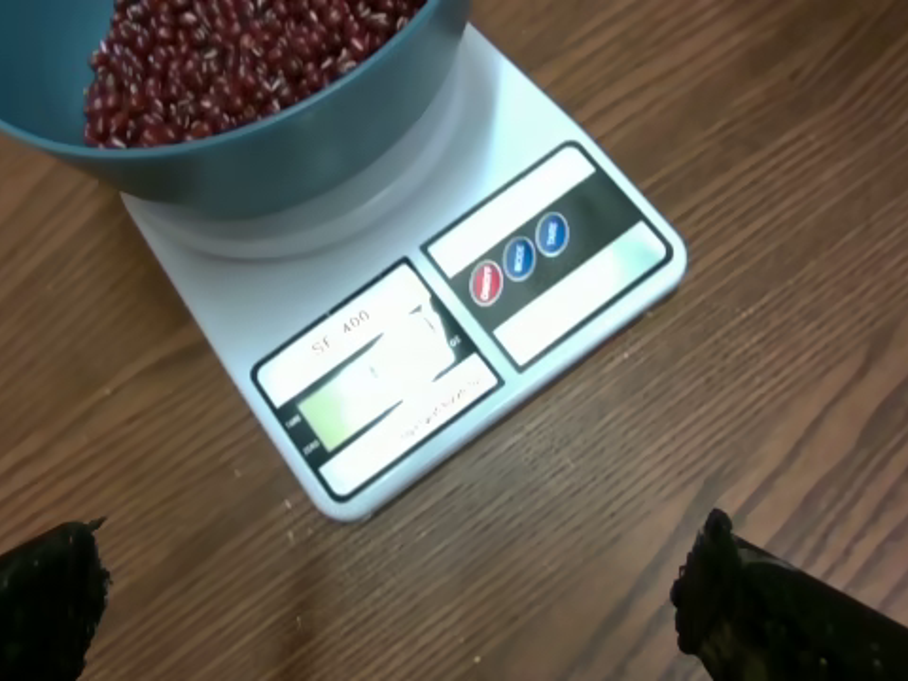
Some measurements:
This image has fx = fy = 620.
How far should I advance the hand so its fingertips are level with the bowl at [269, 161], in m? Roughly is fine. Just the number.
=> 0.09
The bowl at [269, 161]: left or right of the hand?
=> left
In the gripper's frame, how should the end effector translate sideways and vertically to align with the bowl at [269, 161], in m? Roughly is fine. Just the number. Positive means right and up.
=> -0.03, 0.04
